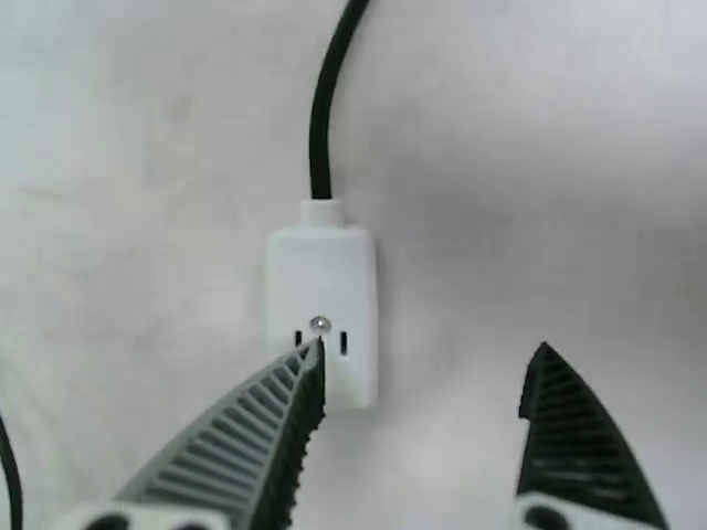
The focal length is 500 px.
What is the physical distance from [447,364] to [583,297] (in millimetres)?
47

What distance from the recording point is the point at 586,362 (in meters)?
0.16

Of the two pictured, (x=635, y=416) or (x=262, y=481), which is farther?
(x=635, y=416)

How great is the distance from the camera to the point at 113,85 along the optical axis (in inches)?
5.88

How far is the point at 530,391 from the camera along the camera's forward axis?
108 mm

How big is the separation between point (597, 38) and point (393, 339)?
10.4 cm

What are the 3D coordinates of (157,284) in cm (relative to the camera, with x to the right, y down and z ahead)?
(-6.5, 0.7, 16.7)

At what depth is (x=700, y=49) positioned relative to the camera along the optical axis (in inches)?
5.16

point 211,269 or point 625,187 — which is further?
point 211,269

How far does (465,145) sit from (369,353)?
71 mm

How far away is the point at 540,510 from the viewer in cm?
7.5

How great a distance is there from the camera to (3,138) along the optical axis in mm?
158

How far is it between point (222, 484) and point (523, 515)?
4.7 cm

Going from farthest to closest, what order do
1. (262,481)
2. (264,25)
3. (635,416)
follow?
1. (635,416)
2. (264,25)
3. (262,481)

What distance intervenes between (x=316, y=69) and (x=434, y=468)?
137 millimetres

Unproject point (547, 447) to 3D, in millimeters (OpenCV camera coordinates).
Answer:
(35, 34, 91)

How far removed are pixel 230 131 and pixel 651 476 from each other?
176 mm

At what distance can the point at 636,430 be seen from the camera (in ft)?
0.54

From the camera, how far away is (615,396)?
6.32 inches

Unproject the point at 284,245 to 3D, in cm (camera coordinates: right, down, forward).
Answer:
(-2.2, -0.6, 15.6)

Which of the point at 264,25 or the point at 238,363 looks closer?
the point at 264,25

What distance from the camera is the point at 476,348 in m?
0.16

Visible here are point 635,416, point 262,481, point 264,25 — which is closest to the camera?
point 262,481
